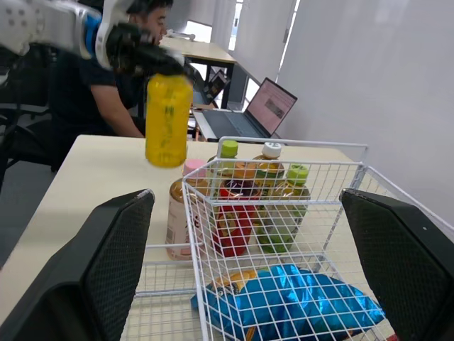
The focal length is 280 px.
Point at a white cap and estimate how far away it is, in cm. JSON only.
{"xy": [272, 149], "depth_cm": 44.3}
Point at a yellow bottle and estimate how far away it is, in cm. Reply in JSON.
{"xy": [169, 101], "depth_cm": 34.2}
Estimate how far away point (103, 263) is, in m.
0.06
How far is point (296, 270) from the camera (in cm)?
28.9
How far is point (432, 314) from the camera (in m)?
0.06
